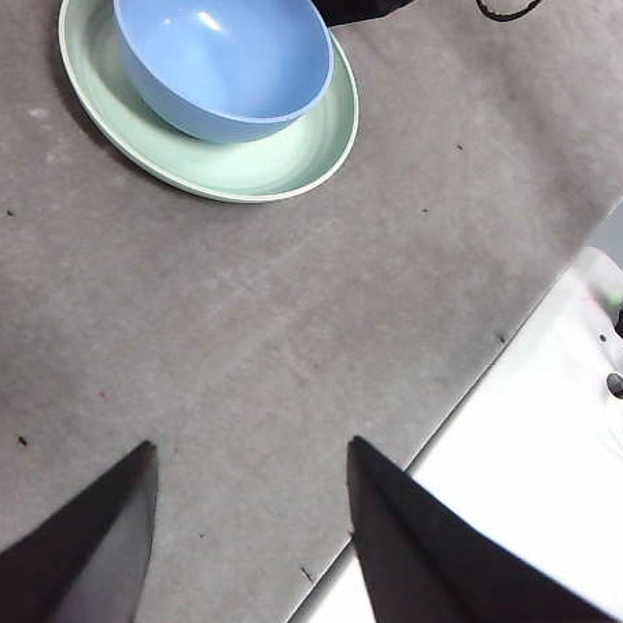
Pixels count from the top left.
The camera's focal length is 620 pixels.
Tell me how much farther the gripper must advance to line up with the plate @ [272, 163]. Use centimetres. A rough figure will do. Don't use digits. Thirty-two centimetres
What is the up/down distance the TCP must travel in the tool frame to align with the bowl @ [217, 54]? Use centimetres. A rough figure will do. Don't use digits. Up: eight centimetres
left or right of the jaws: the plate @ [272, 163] Right
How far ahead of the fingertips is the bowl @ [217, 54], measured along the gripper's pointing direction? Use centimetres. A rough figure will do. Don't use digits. Thirty-six centimetres
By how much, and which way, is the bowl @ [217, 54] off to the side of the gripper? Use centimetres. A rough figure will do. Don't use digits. Left: three centimetres
